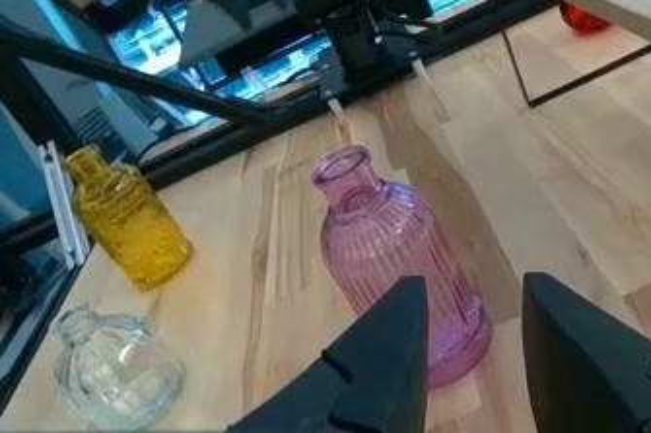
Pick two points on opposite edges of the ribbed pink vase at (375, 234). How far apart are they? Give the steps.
True size ≈ 13.2 cm
Opposite edges: (326, 158), (465, 371)
Size in pixels = √((465 − 326)² + (371 − 158)²) = 254 px
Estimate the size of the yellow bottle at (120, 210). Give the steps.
True size ≈ 13.0 cm
Opposite edges: (78, 152), (168, 276)
Size in pixels = √((168 − 78)² + (276 − 152)²) = 153 px
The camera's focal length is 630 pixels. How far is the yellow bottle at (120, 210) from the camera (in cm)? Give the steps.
Depth = focal length × true size / size in pixels = 630 × 13.0 / 153 = 53.5 cm
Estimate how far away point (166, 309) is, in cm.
51.9
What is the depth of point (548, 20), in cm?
71.5
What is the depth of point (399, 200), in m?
0.299
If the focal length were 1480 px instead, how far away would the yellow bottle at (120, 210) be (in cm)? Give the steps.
Depth = focal length × true size / size in pixels = 1480 × 13.0 / 153 = 125.8 cm
